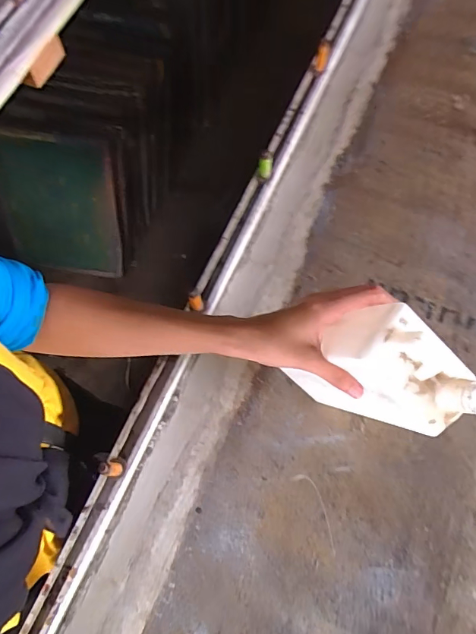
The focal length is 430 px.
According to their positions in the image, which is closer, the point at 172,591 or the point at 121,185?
the point at 172,591

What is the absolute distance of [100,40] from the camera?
48.65 inches

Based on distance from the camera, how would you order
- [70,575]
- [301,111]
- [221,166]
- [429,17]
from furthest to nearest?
[221,166] > [429,17] > [301,111] > [70,575]

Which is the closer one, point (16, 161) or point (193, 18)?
point (16, 161)

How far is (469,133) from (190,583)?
0.725 meters

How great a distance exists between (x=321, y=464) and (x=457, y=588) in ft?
0.605

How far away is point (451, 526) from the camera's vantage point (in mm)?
461

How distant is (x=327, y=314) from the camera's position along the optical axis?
0.350 meters

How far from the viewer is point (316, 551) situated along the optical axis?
451mm

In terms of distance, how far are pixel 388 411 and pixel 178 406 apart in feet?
0.830

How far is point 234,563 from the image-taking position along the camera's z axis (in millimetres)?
444

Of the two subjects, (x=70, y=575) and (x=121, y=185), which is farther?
(x=121, y=185)

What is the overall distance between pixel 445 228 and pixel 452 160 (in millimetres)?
115

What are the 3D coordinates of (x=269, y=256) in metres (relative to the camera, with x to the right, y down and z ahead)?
(0.041, -0.080, 0.593)

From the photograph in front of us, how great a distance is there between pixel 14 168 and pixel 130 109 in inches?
13.84

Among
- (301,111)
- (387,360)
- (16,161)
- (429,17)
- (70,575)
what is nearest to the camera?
(387,360)

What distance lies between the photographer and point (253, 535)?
1.498 feet

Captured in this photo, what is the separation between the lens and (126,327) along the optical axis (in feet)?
1.246

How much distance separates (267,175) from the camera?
592mm

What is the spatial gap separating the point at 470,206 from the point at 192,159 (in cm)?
127.0

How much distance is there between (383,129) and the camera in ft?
2.242

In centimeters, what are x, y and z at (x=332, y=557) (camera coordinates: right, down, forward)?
(10.2, 26.1, 44.9)

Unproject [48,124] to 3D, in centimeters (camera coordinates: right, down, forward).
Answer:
(-48.8, -48.8, 113.5)
